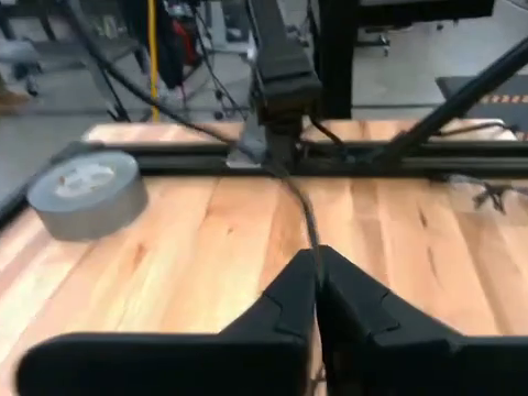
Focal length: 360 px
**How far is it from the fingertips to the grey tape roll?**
40.7 centimeters

